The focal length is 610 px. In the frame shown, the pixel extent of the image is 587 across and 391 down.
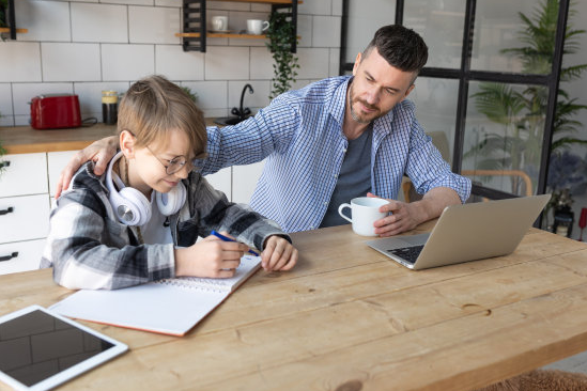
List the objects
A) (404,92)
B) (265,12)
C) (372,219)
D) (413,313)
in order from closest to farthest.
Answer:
(413,313) → (372,219) → (404,92) → (265,12)

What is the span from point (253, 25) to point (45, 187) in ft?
4.94

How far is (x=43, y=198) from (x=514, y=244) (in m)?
2.09

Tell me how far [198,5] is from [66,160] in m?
1.20

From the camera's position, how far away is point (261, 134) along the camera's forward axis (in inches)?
73.9

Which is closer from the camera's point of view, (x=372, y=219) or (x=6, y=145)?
(x=372, y=219)

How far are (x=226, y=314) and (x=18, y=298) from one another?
1.23ft

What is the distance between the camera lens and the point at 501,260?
4.65 ft

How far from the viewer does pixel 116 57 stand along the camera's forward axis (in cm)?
330

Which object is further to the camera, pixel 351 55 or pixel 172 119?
pixel 351 55

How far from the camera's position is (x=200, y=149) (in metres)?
1.30

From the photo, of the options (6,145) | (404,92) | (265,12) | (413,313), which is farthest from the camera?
(265,12)

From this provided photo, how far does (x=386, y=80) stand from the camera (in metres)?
1.81

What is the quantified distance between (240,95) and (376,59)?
6.63ft

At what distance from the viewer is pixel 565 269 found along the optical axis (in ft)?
4.47

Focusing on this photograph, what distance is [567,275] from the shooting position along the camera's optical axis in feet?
4.36

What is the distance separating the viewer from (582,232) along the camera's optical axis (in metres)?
4.69

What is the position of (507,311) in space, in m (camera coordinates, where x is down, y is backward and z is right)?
(0.21, -1.13, 0.39)

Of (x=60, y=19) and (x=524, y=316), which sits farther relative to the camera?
(x=60, y=19)

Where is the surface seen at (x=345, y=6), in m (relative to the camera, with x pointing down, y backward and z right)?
(-1.23, -3.96, 0.34)

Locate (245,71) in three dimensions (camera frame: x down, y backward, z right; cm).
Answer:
(-76, -371, -30)

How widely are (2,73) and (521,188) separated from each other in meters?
2.62

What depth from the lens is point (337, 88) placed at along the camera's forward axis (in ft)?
6.62
